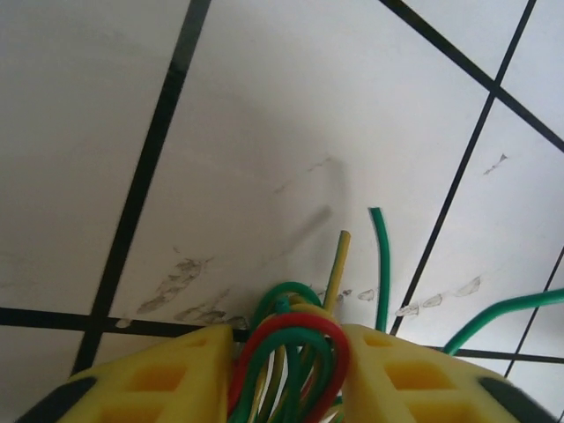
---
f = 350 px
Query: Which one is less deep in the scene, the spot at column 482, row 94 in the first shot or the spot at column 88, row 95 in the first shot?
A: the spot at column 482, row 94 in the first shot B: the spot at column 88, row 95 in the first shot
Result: B
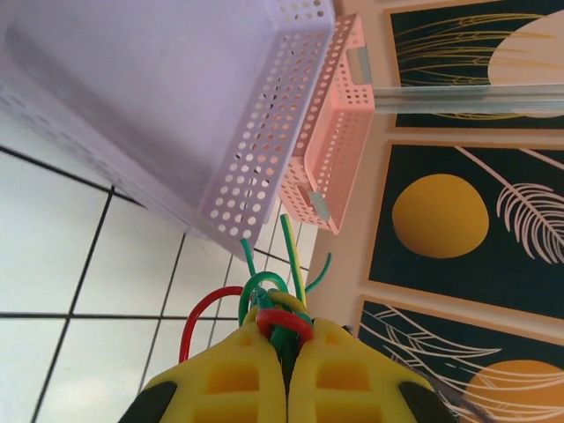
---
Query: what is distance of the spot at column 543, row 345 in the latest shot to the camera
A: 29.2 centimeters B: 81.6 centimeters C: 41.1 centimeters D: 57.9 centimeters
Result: D
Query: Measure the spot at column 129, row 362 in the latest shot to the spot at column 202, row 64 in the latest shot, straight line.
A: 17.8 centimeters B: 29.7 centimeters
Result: B
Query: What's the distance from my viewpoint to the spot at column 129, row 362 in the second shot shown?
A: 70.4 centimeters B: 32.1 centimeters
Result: B
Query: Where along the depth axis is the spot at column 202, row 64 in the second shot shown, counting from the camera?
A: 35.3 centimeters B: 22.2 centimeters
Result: A
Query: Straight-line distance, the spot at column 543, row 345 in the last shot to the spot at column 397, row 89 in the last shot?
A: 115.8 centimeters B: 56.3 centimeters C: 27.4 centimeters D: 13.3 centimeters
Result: B
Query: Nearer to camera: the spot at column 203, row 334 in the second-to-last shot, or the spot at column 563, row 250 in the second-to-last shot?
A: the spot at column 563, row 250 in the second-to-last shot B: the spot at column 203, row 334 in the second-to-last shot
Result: B
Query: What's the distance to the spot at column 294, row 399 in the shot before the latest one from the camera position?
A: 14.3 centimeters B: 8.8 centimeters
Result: B
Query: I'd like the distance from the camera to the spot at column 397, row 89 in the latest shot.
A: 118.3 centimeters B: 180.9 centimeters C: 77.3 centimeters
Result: C
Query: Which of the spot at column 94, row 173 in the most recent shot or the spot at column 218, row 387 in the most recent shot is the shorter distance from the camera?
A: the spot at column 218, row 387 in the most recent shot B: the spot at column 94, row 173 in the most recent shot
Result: A
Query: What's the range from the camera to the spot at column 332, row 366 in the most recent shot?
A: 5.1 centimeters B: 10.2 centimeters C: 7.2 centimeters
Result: C
